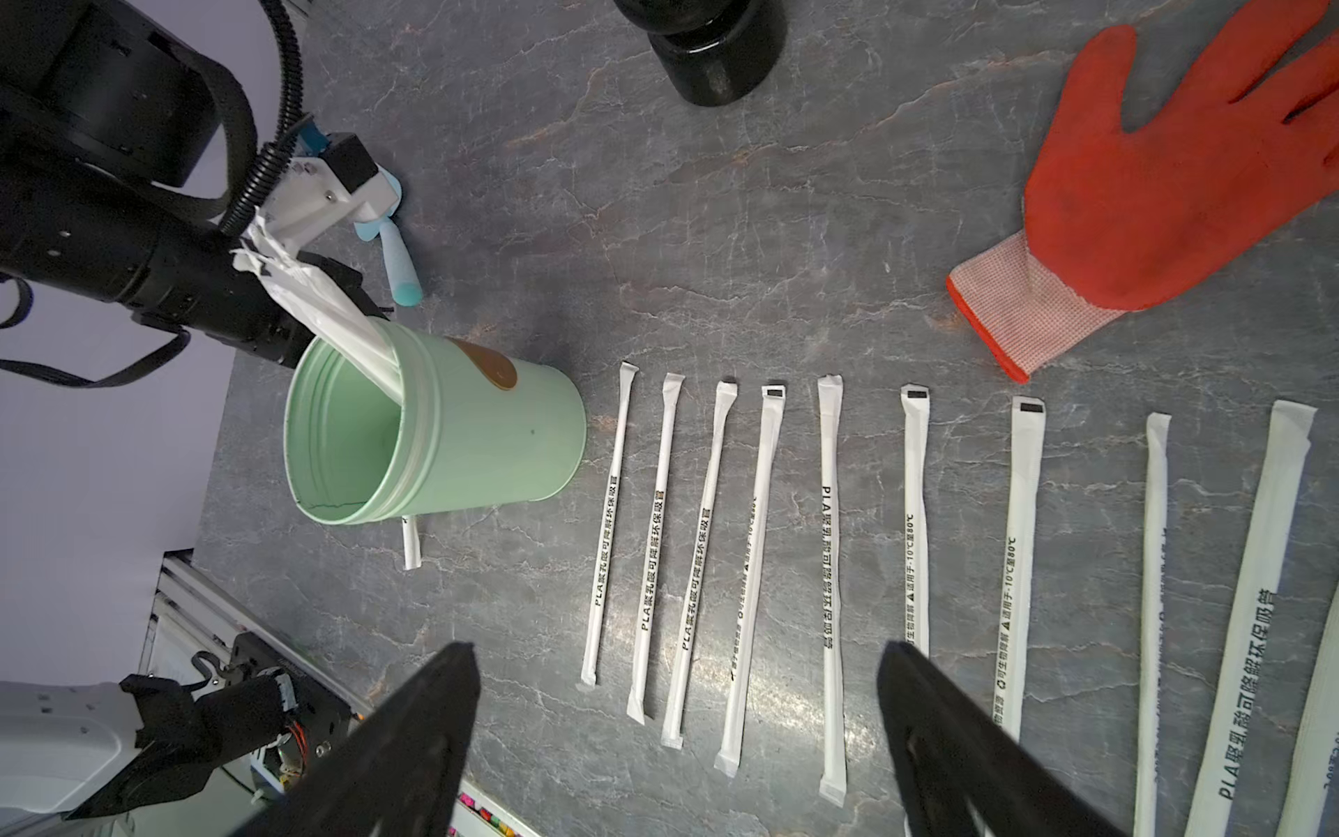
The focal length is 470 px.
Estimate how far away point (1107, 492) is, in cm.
23.9
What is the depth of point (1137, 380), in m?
0.239
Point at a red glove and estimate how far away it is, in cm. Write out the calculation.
Location: (1158, 187)
Edges: (1077, 55), (1219, 268)
Apparent size = sqrt((1219 - 1077)**2 + (268 - 55)**2) = 256 px
Real size ~ 12.9 cm
Depth = focal length * real size / apparent size = 470 * 12.9 / 256 = 23.7 cm
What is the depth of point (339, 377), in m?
0.287
